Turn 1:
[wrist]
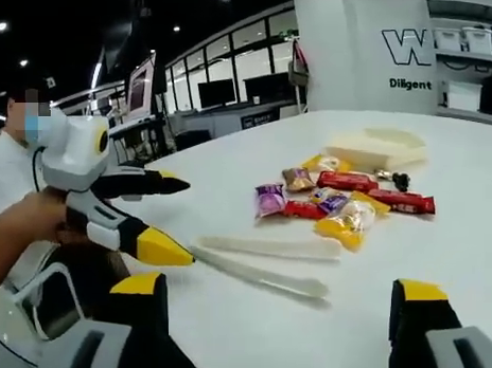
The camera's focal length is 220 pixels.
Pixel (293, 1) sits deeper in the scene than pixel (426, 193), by 95.2 inches.
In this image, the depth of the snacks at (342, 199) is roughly 9.5 inches.
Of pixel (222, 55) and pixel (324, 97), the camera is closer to pixel (324, 97).
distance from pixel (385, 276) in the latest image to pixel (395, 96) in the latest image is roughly 107.5 inches
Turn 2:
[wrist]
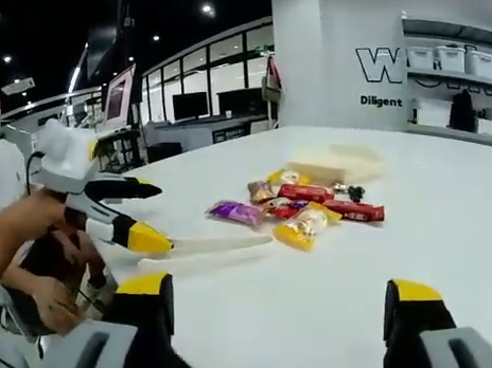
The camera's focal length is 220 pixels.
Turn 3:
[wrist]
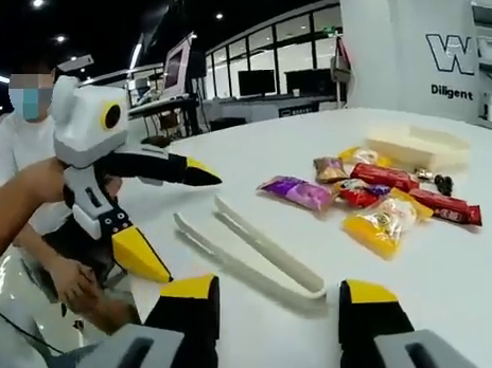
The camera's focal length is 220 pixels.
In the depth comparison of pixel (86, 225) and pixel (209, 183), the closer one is pixel (86, 225).
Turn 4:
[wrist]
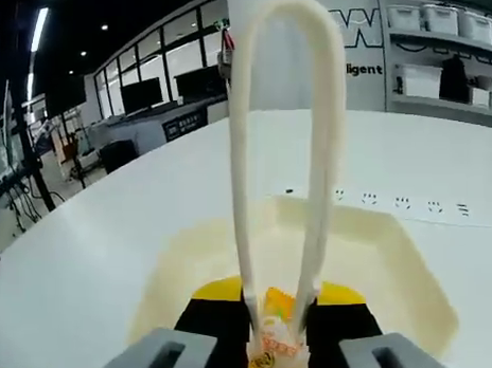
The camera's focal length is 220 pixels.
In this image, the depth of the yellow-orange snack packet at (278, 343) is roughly 3.6 inches.
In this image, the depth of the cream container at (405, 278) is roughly 4.5 inches.
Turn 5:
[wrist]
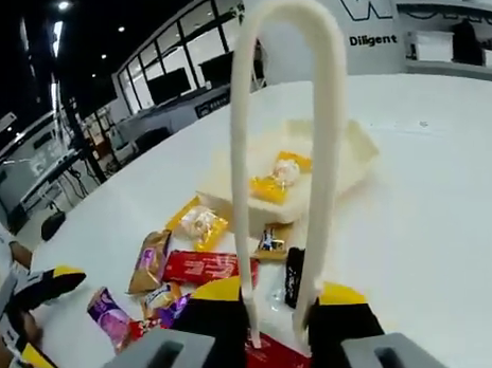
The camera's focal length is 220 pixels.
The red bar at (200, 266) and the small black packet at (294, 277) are 2.9 inches apart.
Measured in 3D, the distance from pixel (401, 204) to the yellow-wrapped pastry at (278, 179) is 4.9 inches.
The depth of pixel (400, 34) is 46.1 inches.
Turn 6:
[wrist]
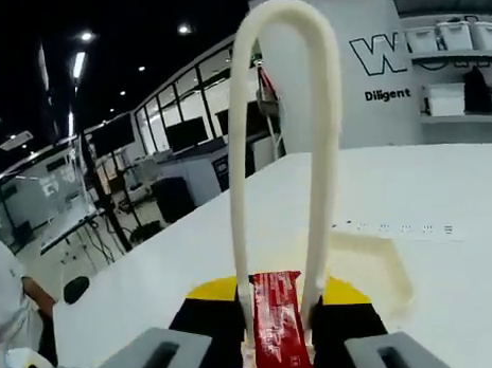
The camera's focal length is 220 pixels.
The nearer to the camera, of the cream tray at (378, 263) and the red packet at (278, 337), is the red packet.
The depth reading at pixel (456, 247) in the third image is 4.3 inches.
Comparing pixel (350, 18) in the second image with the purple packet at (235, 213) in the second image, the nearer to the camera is the purple packet at (235, 213) in the second image.
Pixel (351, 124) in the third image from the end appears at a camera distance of 21.2 inches.
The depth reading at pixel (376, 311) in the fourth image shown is 4.4 inches.
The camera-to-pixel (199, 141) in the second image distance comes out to 96.1 inches.
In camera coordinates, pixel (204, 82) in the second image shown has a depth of 169.0 inches.
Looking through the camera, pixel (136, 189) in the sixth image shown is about 159.2 inches away.
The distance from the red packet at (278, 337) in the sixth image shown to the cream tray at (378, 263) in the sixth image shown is 10.5 inches.
